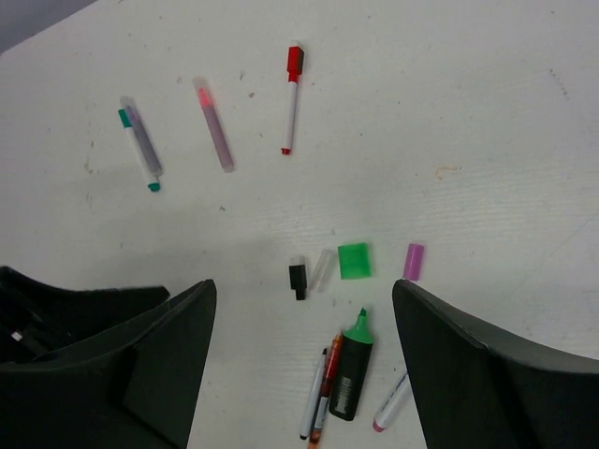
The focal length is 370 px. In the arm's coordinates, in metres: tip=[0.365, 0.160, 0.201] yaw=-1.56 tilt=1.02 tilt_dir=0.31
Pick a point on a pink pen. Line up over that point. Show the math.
Pink pen: at (207, 103)
Spot straight below the gripper: (399, 266)
Gap right in the picture ≈ -0.203 m
Gap up in the picture ≈ 0.178 m
Picture right, in the arm's axes = (cos(yaw), sin(yaw)) = (cos(-1.56), sin(-1.56)) = (0.011, -1.000)
Picture up, in the arm's axes = (-sin(yaw), cos(yaw)) = (1.000, 0.011)
Move = gap right · picture right + gap up · picture up = -0.203 · (0.011, -1.000) + 0.178 · (1.000, 0.011) = (0.176, 0.205) m
Goal = tip + move = (0.365, 0.160) + (0.176, 0.205) = (0.541, 0.365) m
Length of the move = √(0.176² + 0.205²) = 0.270 m
Lined up to begin with (within 0.02 m)? 0.270 ≥ 0.02, so no
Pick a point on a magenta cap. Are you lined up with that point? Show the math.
Magenta cap: at (413, 266)
Spot straight below the gripper: (399, 266)
Gap right in the picture ≈ 0.014 m
Gap up in the picture ≈ 0.001 m
Picture right, in the arm's axes = (cos(yaw), sin(yaw)) = (cos(-1.56), sin(-1.56)) = (0.011, -1.000)
Picture up, in the arm's axes = (-sin(yaw), cos(yaw)) = (1.000, 0.011)
Move = gap right · picture right + gap up · picture up = 0.014 · (0.011, -1.000) + 0.001 · (1.000, 0.011) = (0.001, -0.014) m
Goal = tip + move = (0.365, 0.160) + (0.001, -0.014) = (0.366, 0.146) m
Length of the move = √(0.001² + (-0.014)²) = 0.014 m
Lined up (within 0.02 m)? 0.014 < 0.02, so yes
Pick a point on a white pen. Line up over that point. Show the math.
White pen: at (316, 381)
Spot straight below the gripper: (399, 266)
Gap right in the picture ≈ -0.077 m
Gap up in the picture ≈ -0.107 m
Picture right, in the arm's axes = (cos(yaw), sin(yaw)) = (cos(-1.56), sin(-1.56)) = (0.011, -1.000)
Picture up, in the arm's axes = (-sin(yaw), cos(yaw)) = (1.000, 0.011)
Move = gap right · picture right + gap up · picture up = -0.077 · (0.011, -1.000) + (-0.107) · (1.000, 0.011) = (-0.108, 0.076) m
Goal = tip + move = (0.365, 0.160) + (-0.108, 0.076) = (0.257, 0.236) m
Length of the move = √((-0.108)² + 0.076²) = 0.132 m
Lined up to begin with (within 0.02 m)? 0.132 ≥ 0.02, so no
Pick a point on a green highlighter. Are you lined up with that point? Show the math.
Green highlighter: at (357, 343)
Spot straight below the gripper: (399, 266)
Gap right in the picture ≈ -0.034 m
Gap up in the picture ≈ -0.066 m
Picture right, in the arm's axes = (cos(yaw), sin(yaw)) = (cos(-1.56), sin(-1.56)) = (0.011, -1.000)
Picture up, in the arm's axes = (-sin(yaw), cos(yaw)) = (1.000, 0.011)
Move = gap right · picture right + gap up · picture up = -0.034 · (0.011, -1.000) + (-0.066) · (1.000, 0.011) = (-0.066, 0.033) m
Goal = tip + move = (0.365, 0.160) + (-0.066, 0.033) = (0.299, 0.193) m
Length of the move = √((-0.066)² + 0.033²) = 0.074 m
Lined up (within 0.02 m)? 0.074 ≥ 0.02, so no
